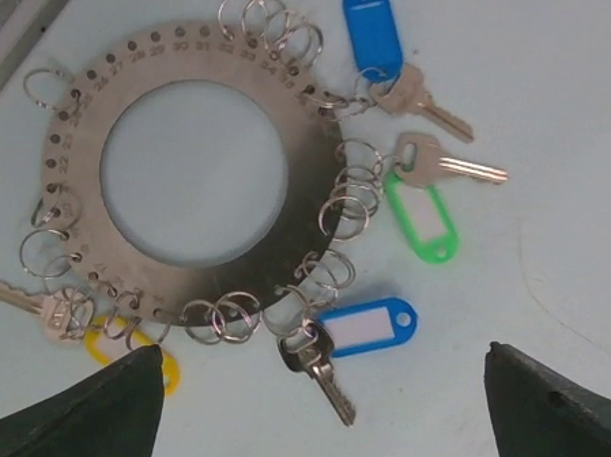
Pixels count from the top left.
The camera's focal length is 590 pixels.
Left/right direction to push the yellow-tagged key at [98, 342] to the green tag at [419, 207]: right.
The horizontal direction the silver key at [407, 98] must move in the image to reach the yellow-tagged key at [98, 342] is left.
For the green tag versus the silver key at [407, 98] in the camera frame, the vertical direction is down.
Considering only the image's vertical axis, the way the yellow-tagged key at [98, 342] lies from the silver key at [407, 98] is down.
